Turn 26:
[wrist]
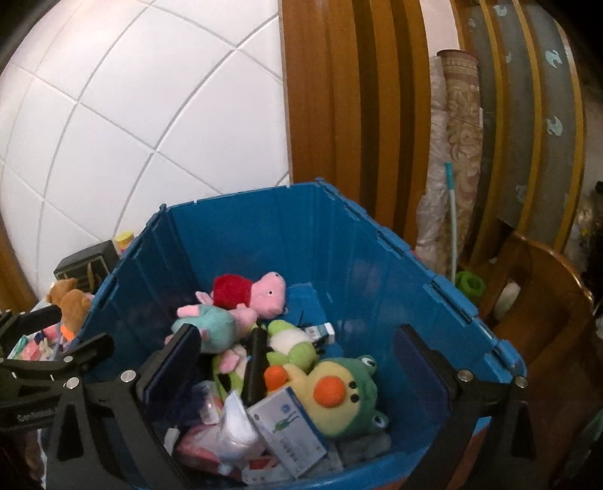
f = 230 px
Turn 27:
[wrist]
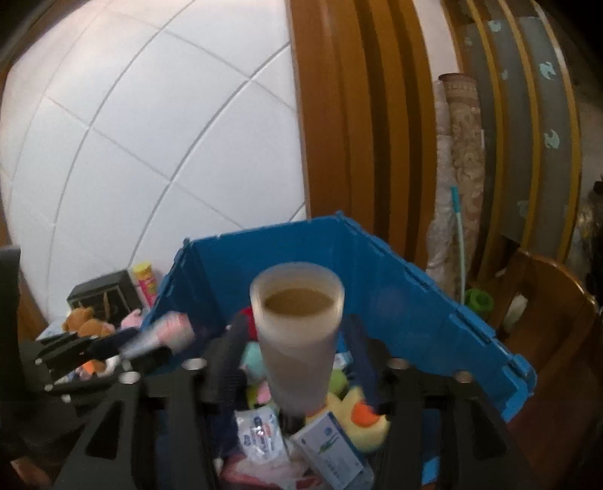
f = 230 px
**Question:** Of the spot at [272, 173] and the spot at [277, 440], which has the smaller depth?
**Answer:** The spot at [277, 440].

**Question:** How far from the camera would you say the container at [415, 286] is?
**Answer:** 29.8 cm.

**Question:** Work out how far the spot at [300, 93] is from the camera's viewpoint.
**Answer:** 53.1 cm.

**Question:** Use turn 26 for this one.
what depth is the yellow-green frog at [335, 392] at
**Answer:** 25.2 cm.

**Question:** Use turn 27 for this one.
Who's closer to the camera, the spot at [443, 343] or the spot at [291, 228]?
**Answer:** The spot at [443, 343].

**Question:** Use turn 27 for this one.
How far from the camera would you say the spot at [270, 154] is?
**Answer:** 69.2 cm.

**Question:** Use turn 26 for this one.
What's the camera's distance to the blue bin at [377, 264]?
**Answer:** 30.8 cm.

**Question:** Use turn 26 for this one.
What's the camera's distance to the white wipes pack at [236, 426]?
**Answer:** 21.6 cm.

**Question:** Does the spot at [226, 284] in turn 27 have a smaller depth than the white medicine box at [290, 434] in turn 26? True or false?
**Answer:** False.

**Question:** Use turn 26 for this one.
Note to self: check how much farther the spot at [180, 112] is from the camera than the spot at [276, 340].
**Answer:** 15.1 cm.

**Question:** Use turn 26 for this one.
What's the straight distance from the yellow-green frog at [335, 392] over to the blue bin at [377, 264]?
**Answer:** 18.0 cm.

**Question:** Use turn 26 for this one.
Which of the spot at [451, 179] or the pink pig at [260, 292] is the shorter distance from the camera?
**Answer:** The pink pig at [260, 292].

